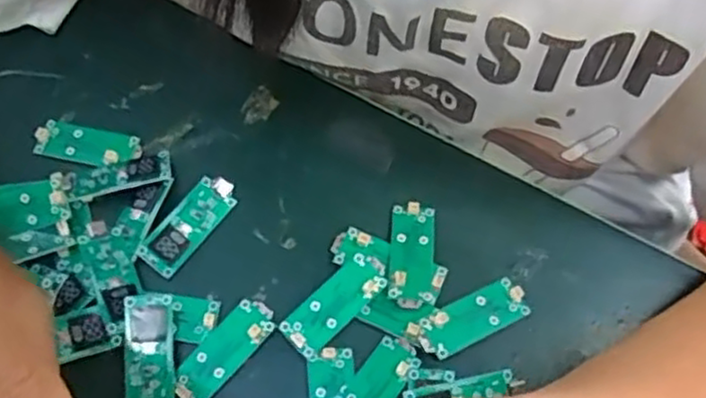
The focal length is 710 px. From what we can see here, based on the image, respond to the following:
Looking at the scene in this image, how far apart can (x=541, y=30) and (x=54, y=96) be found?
0.770 feet

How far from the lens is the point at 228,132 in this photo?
1.152 ft

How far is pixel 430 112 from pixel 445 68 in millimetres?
38

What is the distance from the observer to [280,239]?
12.81 inches

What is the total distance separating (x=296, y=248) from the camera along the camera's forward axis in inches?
12.70

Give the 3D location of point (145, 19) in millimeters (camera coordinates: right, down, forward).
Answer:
(-111, -95, 378)

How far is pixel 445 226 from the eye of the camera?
32.9cm

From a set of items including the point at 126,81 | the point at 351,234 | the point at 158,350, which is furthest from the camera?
the point at 126,81

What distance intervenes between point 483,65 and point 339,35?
0.065 m

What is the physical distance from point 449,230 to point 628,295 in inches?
3.31

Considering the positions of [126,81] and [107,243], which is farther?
[126,81]

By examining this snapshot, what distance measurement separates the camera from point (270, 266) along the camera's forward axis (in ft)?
1.045

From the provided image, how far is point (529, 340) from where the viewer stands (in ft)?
1.001

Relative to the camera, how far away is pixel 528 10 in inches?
11.17

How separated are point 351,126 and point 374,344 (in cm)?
11.1

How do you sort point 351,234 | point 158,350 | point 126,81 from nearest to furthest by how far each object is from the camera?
point 158,350
point 351,234
point 126,81

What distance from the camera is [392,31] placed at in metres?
0.306

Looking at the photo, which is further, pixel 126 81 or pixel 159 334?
pixel 126 81

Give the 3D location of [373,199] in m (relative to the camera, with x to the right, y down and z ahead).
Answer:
(0.009, 0.000, 0.334)

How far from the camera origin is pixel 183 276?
0.315m

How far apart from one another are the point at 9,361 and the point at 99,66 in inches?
10.07

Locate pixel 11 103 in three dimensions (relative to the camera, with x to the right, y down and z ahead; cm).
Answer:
(-17.2, -4.8, 35.5)
